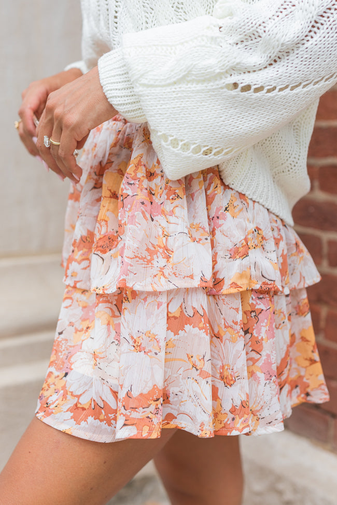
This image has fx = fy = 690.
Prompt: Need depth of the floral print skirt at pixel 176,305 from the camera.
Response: Looks like 84.8 cm.

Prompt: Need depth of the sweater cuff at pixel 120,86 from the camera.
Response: Looks like 80.3 cm.

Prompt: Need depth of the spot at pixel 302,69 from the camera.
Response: Looks like 79.3 cm.

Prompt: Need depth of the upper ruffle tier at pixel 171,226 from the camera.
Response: Looks like 84.8 cm.

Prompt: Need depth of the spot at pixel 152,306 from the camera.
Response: Looks like 83.5 cm.

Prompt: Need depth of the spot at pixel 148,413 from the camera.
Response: Looks like 82.2 cm.

